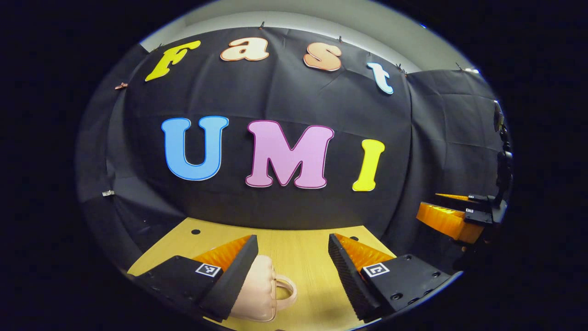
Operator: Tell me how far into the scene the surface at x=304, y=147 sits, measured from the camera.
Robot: 23.7 inches
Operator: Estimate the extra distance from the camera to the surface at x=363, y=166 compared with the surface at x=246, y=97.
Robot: 6.5 inches
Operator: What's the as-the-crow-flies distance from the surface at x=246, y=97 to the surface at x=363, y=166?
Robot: 25.3 inches
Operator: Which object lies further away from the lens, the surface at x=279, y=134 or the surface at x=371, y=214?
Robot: the surface at x=371, y=214
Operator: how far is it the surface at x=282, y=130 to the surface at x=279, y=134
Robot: 1.0 inches
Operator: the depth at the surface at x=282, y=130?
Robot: 22.7 inches
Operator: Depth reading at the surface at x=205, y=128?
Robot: 20.6 inches
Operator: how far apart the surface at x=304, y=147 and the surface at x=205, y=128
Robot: 17.2 inches
